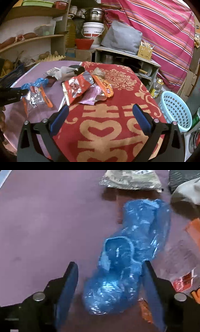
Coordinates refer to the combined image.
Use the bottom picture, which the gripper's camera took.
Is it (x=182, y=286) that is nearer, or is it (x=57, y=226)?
(x=182, y=286)

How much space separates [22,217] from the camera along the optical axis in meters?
0.205

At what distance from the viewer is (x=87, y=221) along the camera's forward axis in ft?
0.663

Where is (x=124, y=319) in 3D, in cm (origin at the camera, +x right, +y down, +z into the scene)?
(2.0, 6.0, 13.5)

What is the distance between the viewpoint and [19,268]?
0.161 meters

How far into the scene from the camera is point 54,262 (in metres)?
0.168

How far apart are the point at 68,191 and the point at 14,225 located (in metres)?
0.096

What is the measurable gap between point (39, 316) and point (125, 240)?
91 mm

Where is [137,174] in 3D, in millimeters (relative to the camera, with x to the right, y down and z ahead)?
(62, -126, 249)

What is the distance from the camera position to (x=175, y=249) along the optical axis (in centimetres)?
17.8

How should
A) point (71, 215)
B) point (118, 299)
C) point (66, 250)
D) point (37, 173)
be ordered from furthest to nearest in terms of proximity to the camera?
point (37, 173) > point (71, 215) > point (66, 250) > point (118, 299)

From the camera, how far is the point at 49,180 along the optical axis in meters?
0.258

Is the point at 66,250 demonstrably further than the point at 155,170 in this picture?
No

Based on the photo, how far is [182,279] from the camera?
15.6 cm

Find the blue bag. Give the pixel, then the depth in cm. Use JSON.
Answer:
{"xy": [130, 253], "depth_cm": 12.9}

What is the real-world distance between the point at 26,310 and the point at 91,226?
0.142 meters

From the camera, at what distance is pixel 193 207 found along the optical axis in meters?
0.226

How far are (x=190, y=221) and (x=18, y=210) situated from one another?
24.5 centimetres
